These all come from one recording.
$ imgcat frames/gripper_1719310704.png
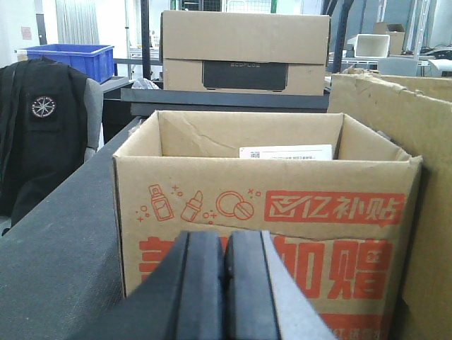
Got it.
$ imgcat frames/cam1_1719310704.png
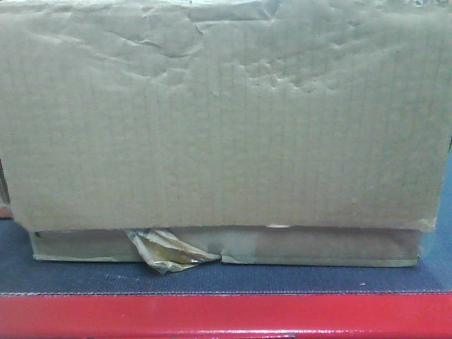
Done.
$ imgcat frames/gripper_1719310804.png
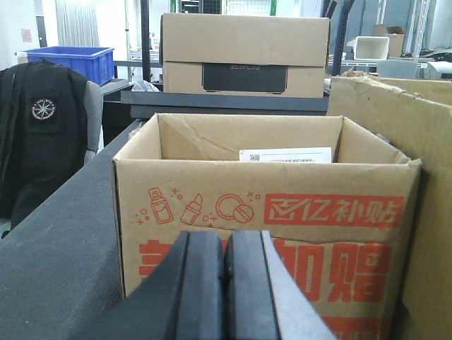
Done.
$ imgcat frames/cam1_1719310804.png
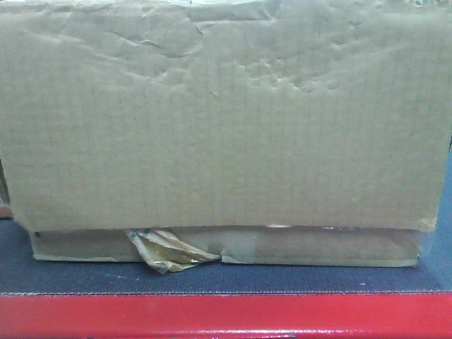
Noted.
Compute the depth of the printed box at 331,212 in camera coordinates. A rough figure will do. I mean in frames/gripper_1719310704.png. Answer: 23 cm.
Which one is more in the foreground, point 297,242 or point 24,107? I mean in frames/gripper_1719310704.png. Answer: Point 297,242.
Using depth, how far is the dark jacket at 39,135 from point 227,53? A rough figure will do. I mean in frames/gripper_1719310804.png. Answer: 67 cm.
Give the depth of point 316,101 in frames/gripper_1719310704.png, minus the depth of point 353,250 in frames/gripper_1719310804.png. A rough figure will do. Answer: 71 cm.
